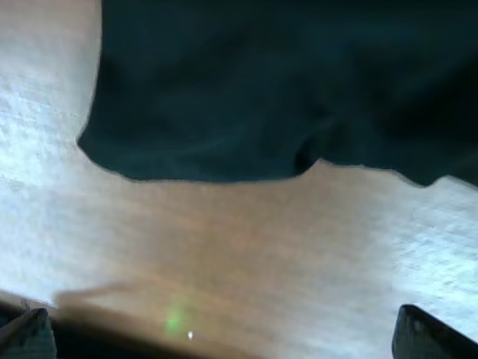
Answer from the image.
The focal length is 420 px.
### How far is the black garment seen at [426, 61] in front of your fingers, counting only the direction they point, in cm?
7.9

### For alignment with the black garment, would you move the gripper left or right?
right

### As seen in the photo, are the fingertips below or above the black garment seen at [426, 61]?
below

